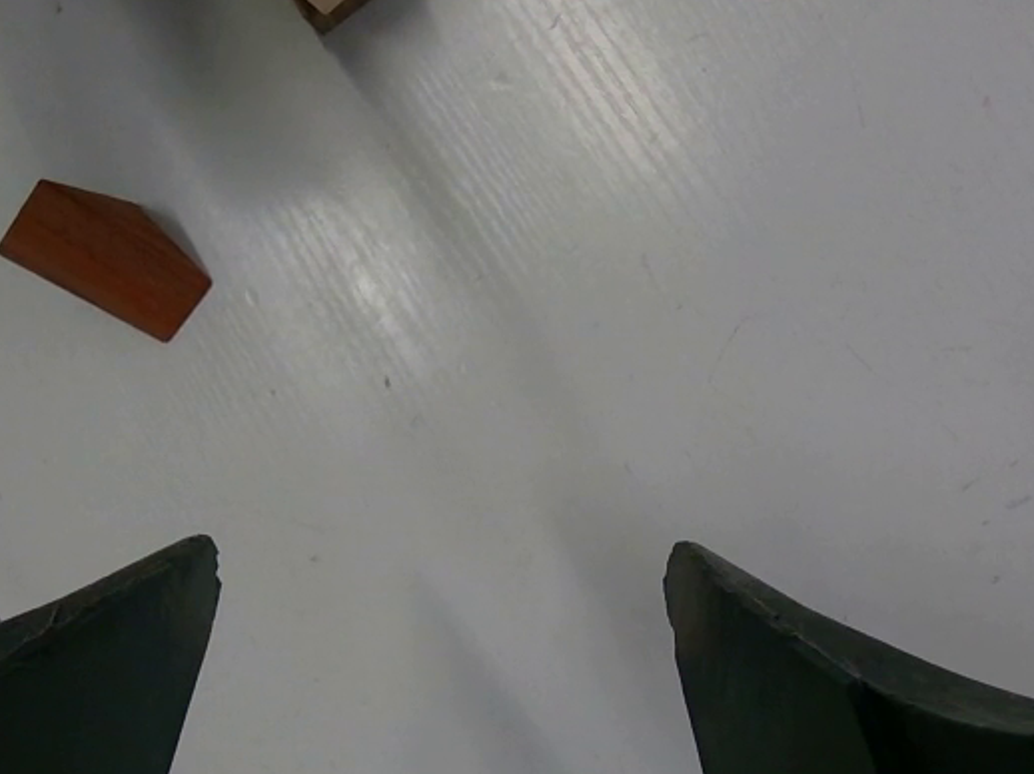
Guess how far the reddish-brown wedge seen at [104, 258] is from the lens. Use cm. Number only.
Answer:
25.1
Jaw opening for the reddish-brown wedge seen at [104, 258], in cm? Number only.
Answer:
3.7
